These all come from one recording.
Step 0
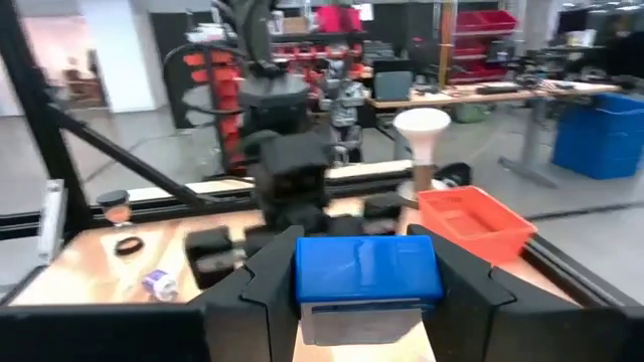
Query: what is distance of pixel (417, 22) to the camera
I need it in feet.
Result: approximately 12.9 feet
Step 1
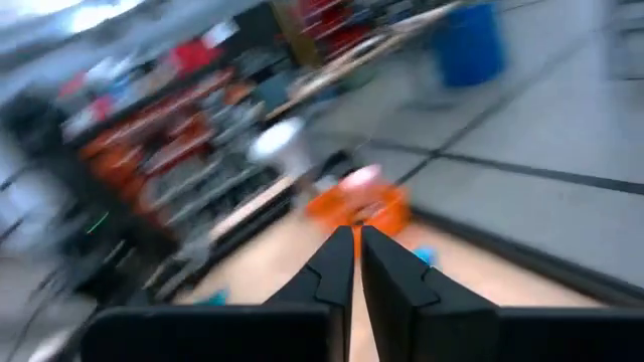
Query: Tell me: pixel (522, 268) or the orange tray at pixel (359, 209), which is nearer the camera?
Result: pixel (522, 268)
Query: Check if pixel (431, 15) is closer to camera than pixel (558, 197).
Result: no
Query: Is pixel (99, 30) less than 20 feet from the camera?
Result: yes
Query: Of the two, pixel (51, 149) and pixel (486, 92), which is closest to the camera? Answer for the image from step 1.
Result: pixel (51, 149)
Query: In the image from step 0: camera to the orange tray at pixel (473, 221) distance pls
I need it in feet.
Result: approximately 1.8 feet
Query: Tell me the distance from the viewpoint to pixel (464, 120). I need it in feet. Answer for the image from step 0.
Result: approximately 14.2 feet
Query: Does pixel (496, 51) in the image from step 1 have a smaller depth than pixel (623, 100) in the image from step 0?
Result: no
